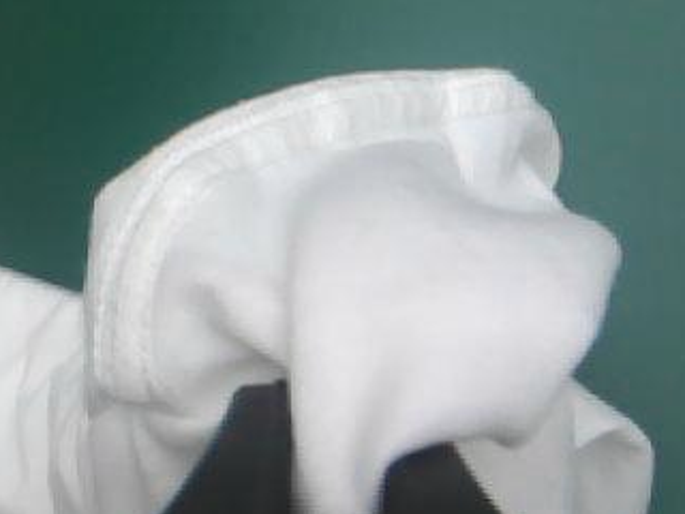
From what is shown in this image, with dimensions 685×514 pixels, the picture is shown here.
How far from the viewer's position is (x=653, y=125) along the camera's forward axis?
31.1 centimetres

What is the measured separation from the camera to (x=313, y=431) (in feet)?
0.334

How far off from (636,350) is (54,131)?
0.633ft

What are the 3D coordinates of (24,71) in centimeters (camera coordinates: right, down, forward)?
(-10.6, -6.2, 34.7)

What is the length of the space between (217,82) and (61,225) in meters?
0.068

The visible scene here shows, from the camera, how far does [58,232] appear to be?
1.101 feet

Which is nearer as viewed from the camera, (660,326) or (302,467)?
(302,467)

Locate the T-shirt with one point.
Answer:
(341, 238)

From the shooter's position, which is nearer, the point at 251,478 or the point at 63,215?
the point at 251,478

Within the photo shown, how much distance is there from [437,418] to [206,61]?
251 mm

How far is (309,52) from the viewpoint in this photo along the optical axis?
332 millimetres

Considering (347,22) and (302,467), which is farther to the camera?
(347,22)

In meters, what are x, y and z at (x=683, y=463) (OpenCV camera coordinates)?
(0.093, 0.056, 0.297)

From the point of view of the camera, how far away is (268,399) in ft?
0.374

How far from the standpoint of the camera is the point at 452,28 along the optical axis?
326 mm

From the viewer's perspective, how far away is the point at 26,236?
0.337 metres

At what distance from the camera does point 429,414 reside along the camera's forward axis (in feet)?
0.341
